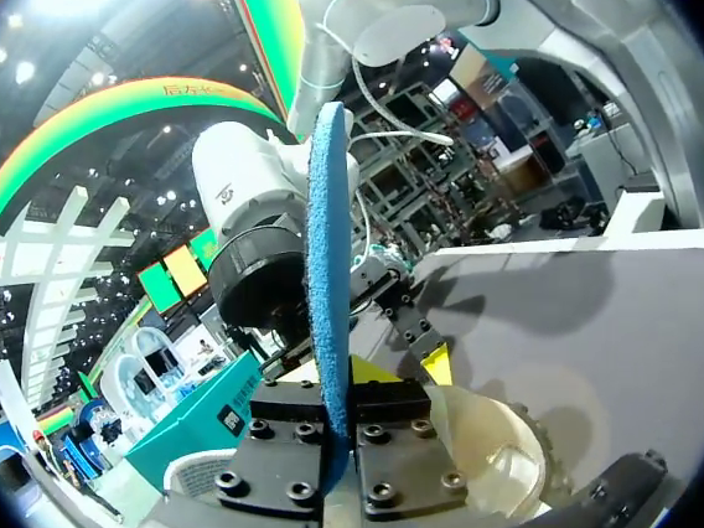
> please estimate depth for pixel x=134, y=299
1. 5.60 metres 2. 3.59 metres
1.
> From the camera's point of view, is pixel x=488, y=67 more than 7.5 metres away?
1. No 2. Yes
1.
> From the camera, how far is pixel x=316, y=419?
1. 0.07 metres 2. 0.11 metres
1.
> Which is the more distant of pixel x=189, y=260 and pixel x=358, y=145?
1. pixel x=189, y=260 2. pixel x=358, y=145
1.
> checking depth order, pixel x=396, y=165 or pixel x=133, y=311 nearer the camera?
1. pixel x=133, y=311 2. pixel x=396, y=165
2.
